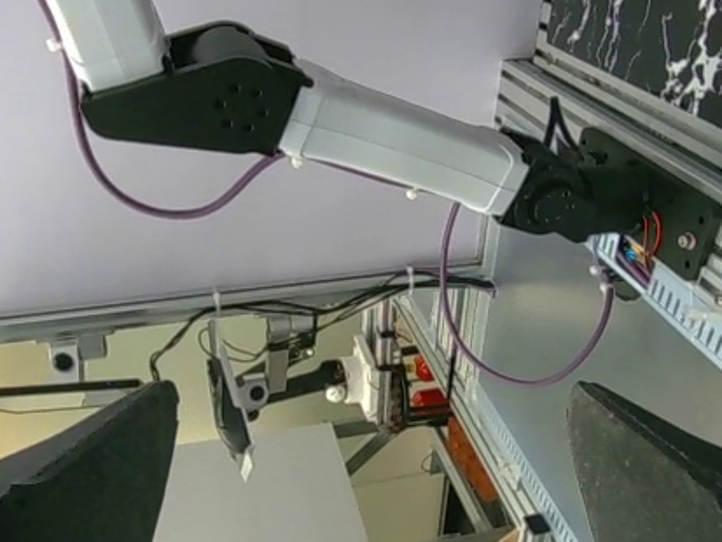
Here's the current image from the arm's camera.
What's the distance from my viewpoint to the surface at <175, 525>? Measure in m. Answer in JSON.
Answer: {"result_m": 2.550}
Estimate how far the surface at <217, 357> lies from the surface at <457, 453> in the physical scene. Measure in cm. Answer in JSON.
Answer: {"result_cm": 217.5}
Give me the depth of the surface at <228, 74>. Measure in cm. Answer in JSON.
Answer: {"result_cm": 42.2}
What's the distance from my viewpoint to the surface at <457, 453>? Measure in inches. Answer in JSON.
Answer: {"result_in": 114.2}
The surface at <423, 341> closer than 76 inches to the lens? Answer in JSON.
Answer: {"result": true}
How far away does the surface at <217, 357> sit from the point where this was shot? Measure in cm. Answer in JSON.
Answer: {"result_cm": 92.2}
